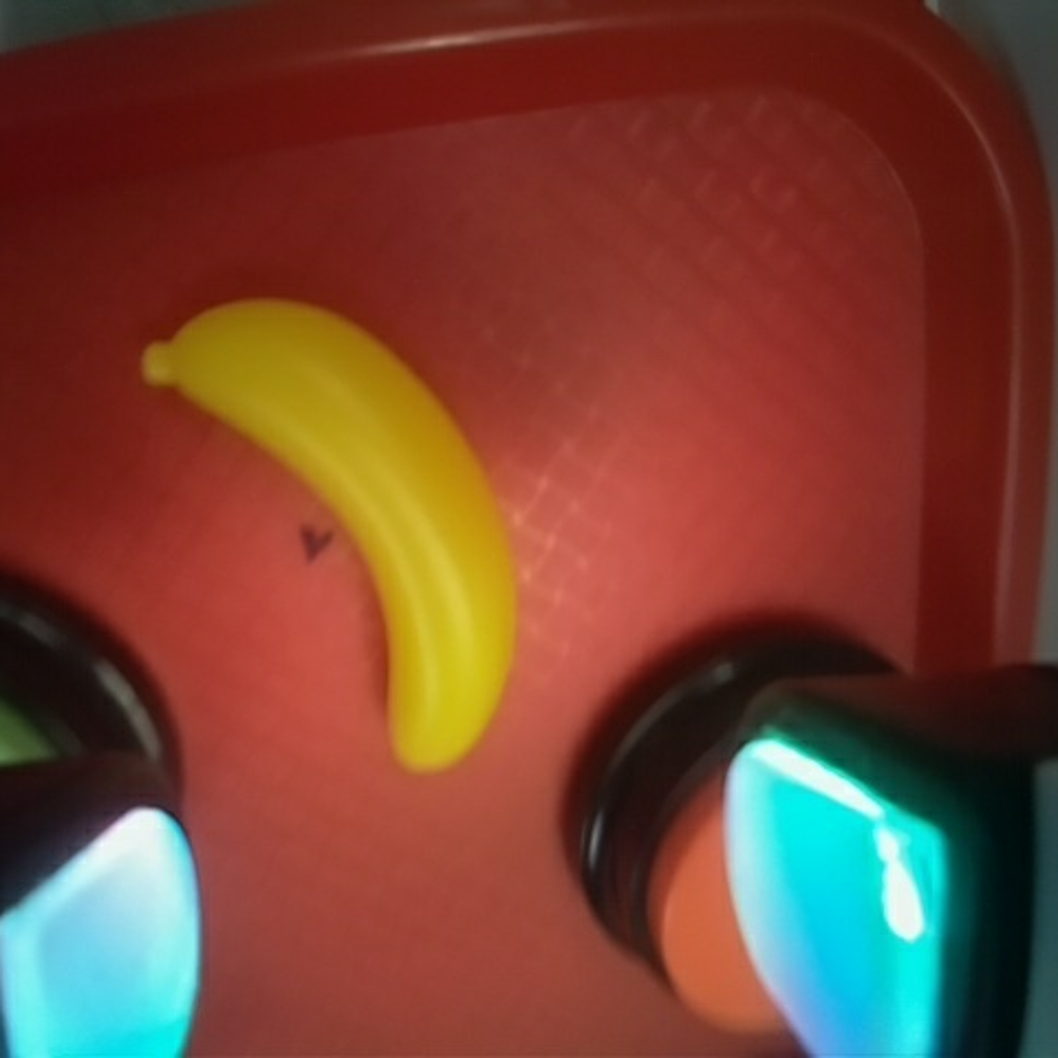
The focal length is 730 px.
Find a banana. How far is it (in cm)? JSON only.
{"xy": [285, 373], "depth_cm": 10.4}
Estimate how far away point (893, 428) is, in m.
0.14
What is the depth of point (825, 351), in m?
0.14
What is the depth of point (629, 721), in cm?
15.3
